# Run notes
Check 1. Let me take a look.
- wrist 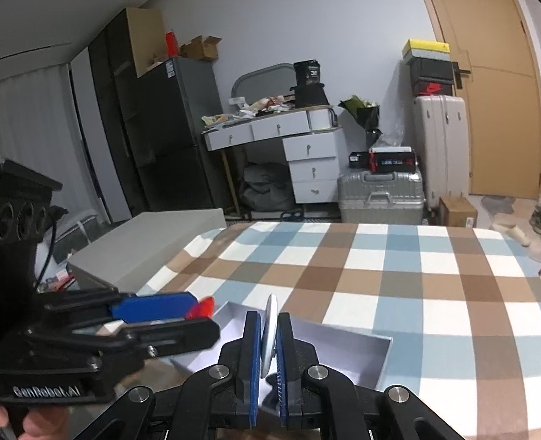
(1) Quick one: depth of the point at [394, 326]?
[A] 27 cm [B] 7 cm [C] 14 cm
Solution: [A]
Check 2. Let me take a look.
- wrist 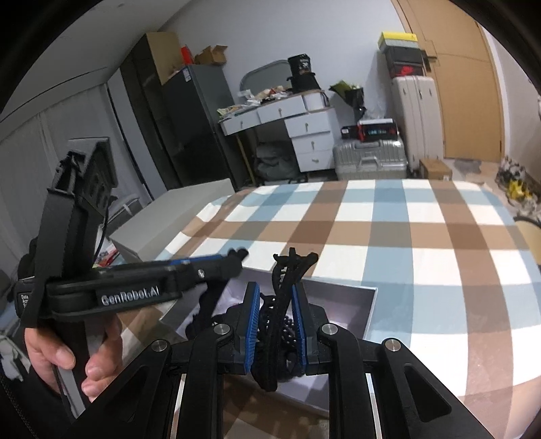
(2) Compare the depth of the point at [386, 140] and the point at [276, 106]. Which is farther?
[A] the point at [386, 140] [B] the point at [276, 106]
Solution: [B]
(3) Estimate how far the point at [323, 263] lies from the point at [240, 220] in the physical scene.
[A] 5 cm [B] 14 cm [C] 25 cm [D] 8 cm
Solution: [C]
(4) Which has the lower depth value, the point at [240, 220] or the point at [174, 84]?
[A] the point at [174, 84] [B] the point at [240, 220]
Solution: [B]
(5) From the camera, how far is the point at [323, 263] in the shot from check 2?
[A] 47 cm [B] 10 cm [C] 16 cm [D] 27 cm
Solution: [D]
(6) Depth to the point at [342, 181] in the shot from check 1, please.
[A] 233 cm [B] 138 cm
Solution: [B]
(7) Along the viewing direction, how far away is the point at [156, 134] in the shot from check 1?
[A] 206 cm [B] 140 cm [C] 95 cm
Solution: [A]
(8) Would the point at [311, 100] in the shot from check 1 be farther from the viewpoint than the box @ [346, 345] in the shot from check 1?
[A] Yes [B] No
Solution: [A]
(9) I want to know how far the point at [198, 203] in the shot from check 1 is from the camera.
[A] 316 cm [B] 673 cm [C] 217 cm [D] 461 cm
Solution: [C]
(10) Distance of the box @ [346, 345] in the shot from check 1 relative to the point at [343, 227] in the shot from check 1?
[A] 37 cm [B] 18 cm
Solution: [A]
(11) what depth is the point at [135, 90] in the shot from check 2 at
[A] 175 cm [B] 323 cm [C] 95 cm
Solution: [A]
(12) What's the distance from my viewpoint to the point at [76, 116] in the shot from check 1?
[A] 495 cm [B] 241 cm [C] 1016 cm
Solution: [B]
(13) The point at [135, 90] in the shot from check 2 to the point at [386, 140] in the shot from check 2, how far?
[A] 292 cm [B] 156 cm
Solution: [A]
